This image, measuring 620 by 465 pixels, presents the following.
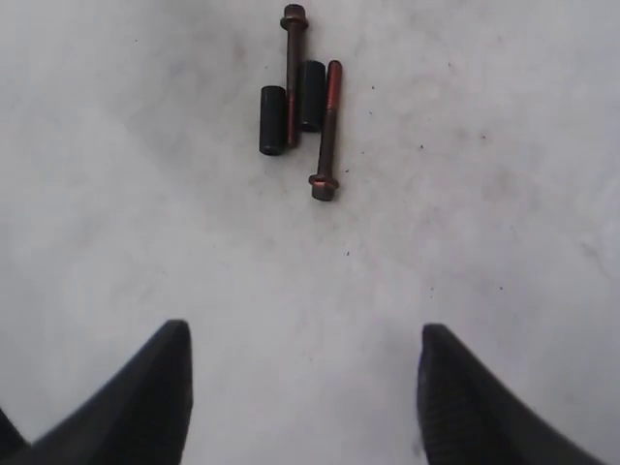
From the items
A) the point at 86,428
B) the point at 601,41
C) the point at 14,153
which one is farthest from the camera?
the point at 14,153

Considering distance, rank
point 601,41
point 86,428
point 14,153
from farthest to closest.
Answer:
point 14,153 > point 601,41 > point 86,428

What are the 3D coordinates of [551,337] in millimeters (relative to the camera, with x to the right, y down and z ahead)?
(117, 61, 238)

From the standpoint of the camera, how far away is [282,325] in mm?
271

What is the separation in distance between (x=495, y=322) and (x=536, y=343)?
0.82 inches

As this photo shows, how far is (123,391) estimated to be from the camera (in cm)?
9.0

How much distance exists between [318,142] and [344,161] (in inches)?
0.75

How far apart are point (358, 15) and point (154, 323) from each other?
0.705ft

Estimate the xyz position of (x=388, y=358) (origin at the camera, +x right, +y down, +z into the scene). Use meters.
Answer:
(0.041, 0.077, 0.257)

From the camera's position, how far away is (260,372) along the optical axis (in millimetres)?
275

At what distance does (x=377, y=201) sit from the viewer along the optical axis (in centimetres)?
26.0

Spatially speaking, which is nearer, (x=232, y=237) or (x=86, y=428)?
(x=86, y=428)

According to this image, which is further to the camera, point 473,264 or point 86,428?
point 473,264

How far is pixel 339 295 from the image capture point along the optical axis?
0.263 metres

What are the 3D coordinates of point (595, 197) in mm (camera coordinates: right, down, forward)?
(135, -8, 232)

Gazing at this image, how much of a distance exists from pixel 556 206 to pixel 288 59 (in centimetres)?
16.1

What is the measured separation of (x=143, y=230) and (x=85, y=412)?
0.734 feet

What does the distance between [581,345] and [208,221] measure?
0.671 ft

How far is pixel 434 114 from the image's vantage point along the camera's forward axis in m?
0.255

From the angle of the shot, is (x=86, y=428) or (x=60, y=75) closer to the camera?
(x=86, y=428)

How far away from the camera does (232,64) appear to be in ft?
0.948

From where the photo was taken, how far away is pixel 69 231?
314 millimetres

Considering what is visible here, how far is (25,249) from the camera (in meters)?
0.325
